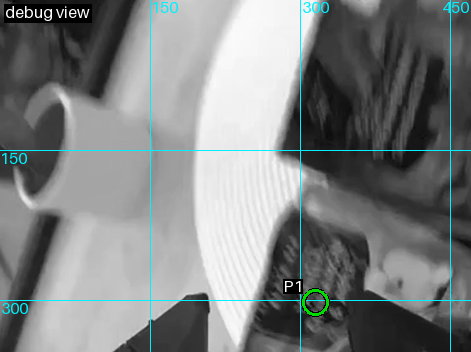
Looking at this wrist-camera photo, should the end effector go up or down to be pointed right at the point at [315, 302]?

Down.

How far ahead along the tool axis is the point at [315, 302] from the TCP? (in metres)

0.032 meters.

